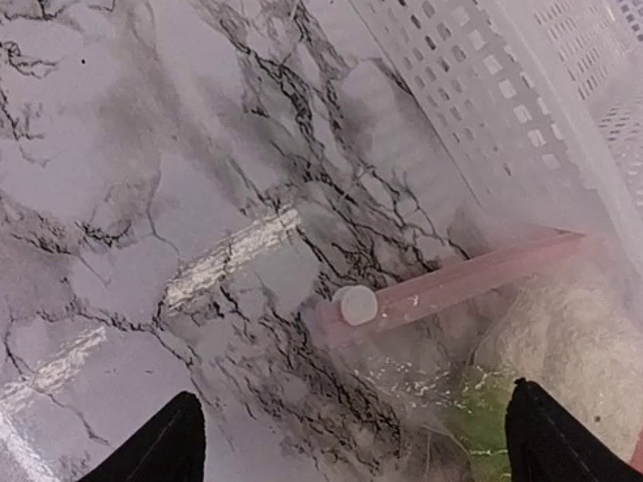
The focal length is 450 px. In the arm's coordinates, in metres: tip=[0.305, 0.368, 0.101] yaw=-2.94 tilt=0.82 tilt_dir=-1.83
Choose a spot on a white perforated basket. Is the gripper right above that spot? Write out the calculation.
White perforated basket: pixel (549, 20)
Where the gripper would land: (259, 371)
Gap right in the picture ≈ 0.205 m
Gap up in the picture ≈ 0.225 m
Picture right, in the arm's axes = (cos(yaw), sin(yaw)) = (cos(-2.94), sin(-2.94)) = (-0.980, -0.200)
Picture up, in the arm's axes = (-sin(yaw), cos(yaw)) = (0.200, -0.980)
Move = gap right × picture right + gap up × picture up = 0.205 × (-0.980, -0.200) + 0.225 × (0.200, -0.980) = (-0.156, -0.262) m
New position = tip + move = (0.305, 0.368) + (-0.156, -0.262) = (0.149, 0.106) m
Length of the move = √((-0.156)² + (-0.262)²) = 0.305 m
Lined up (within 0.02 m)? 0.305 ≥ 0.02, so no
